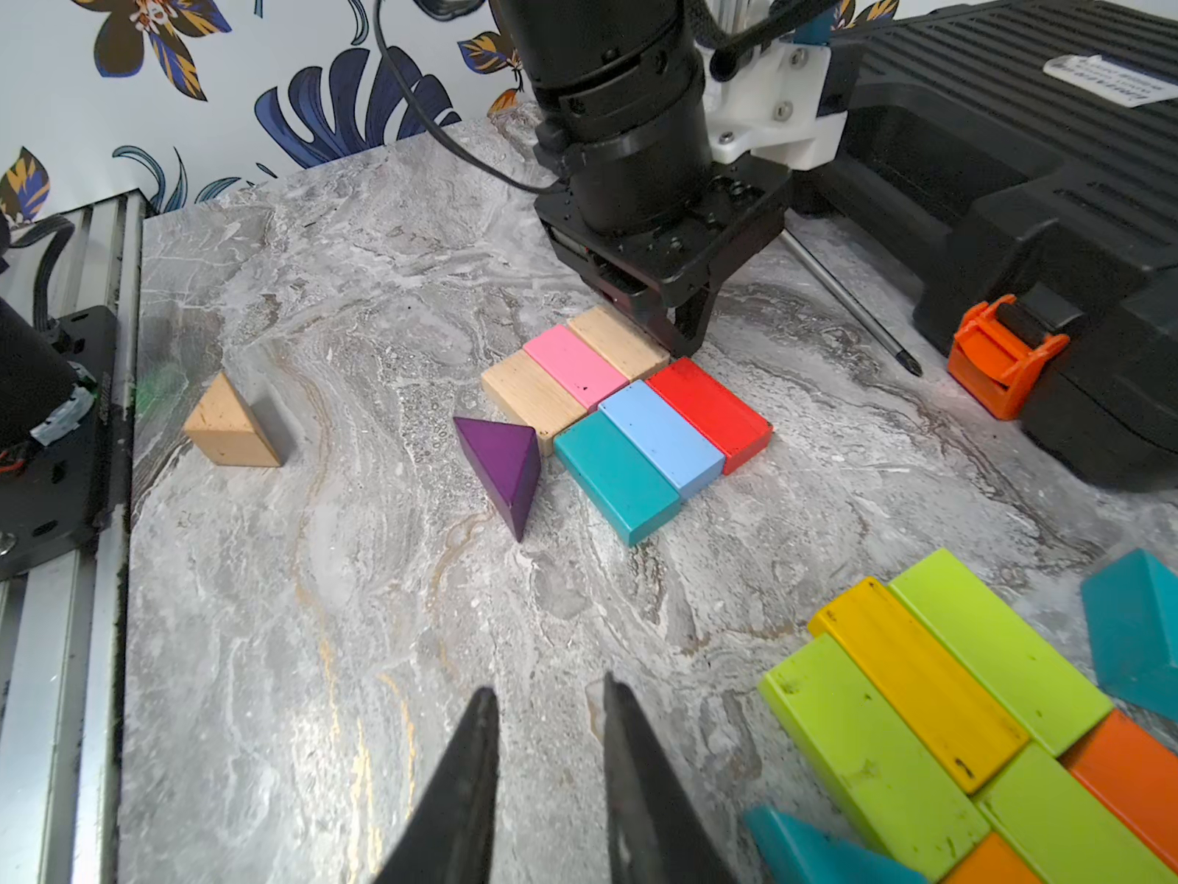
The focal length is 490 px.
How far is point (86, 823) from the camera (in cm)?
16.9
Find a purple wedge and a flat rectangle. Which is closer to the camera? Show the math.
Purple wedge: pixel (503, 466), depth ≈ 21.6 cm
Flat rectangle: pixel (622, 417), depth ≈ 24.7 cm
Compare the depths: 21.6 < 24.7
Answer: purple wedge
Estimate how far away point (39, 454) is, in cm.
26.4
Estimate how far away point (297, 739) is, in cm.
18.1
